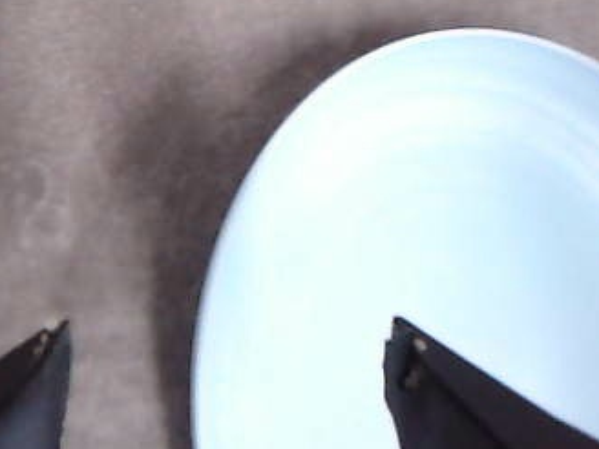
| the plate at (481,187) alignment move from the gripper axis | Right 8.1 cm and down 2.3 cm. |
